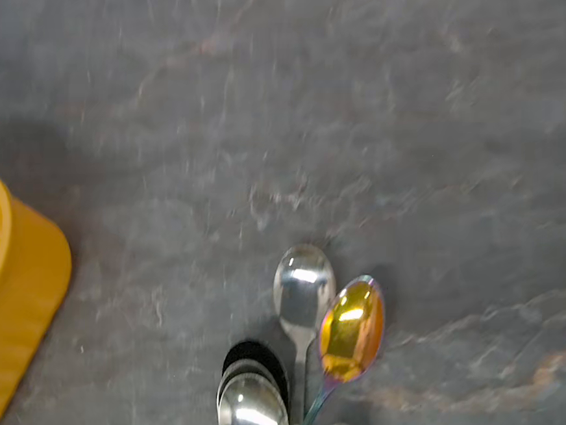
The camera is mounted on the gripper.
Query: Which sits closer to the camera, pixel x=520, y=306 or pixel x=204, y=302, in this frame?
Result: pixel x=520, y=306
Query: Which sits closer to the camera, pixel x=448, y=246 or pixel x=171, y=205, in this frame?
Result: pixel x=448, y=246
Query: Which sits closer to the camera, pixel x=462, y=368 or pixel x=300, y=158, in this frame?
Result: pixel x=462, y=368
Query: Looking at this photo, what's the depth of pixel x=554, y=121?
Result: ~248 millimeters
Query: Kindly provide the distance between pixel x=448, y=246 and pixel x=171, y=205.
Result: ~184 millimeters
